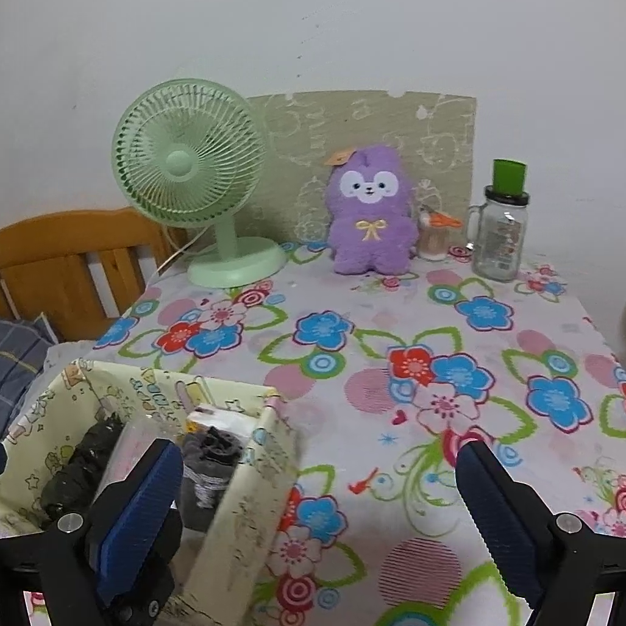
the purple plush toy width across (cm) = 12
depth at the purple plush toy (cm) = 54
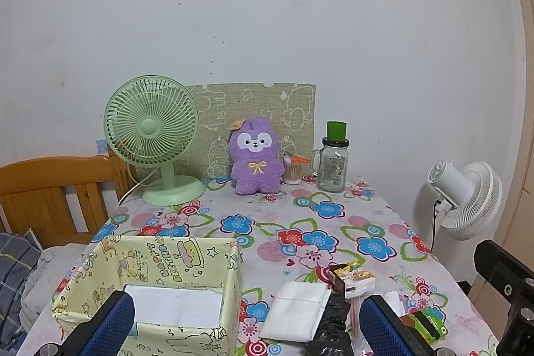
depth at the green desk fan (cm) = 53
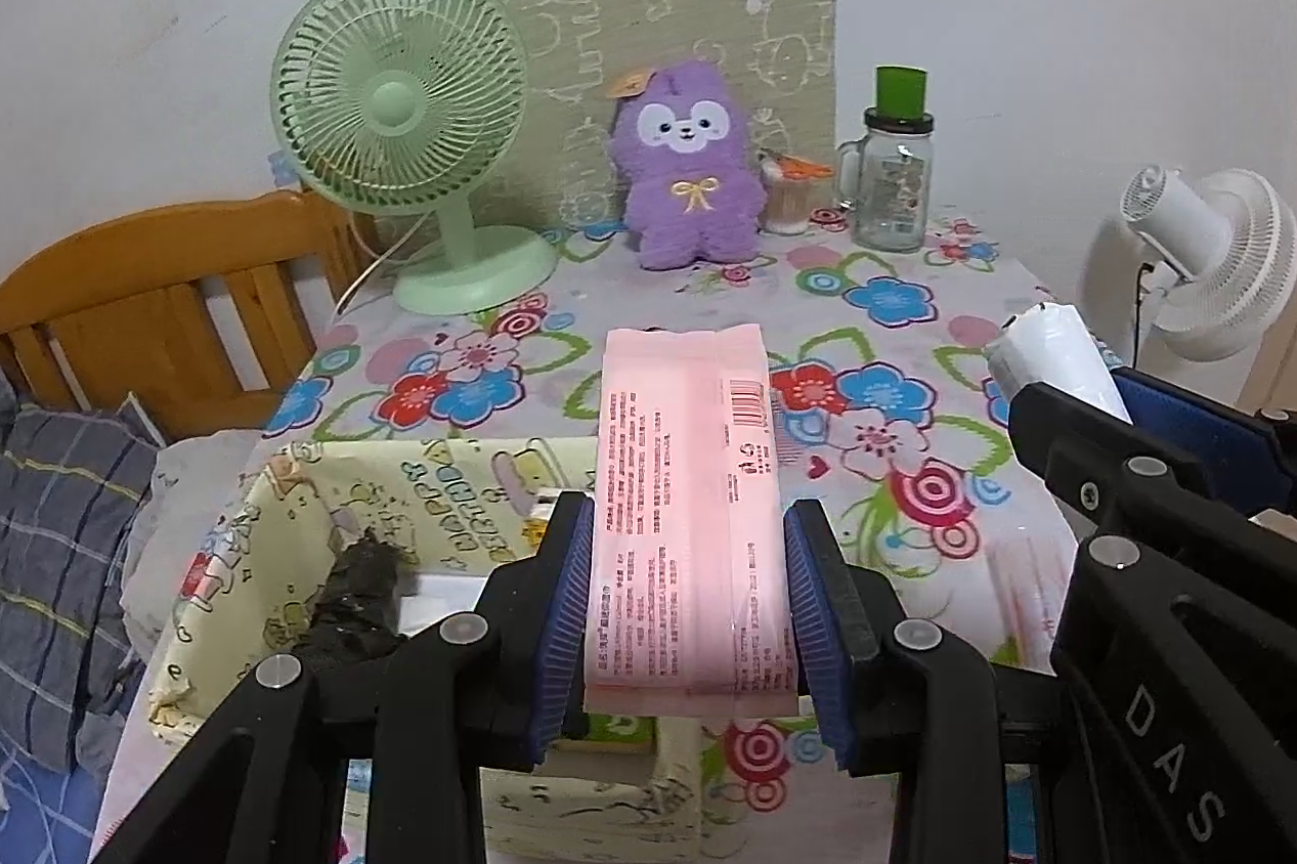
depth at the white fan (cm) = 62
